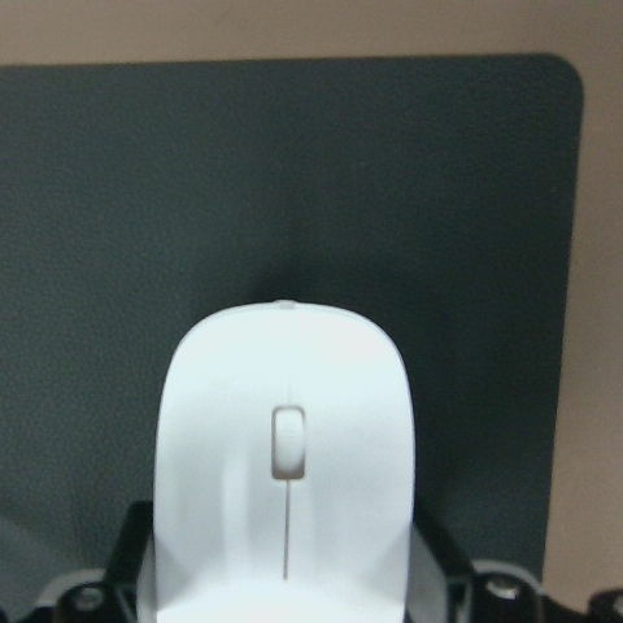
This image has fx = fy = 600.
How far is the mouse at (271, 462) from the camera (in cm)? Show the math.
Actual size ≈ 5.9 cm
Edges: (155, 462), (413, 462)
Size in pixels = 413 − 155 = 258 px
Distance = focal length × actual size ÷ size in pixels = 600 × 5.9 ÷ 258 = 13.7 cm
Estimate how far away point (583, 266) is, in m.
0.158
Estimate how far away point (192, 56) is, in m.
0.150
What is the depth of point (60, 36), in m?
0.150
